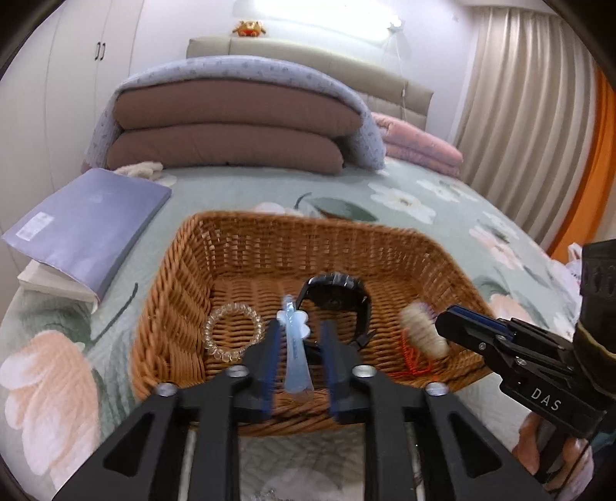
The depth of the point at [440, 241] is 0.426 m.
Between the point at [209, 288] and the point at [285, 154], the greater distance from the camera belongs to the point at [285, 154].
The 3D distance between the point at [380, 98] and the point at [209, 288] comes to 1.848 m.
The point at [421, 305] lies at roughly 0.223 m from the camera.
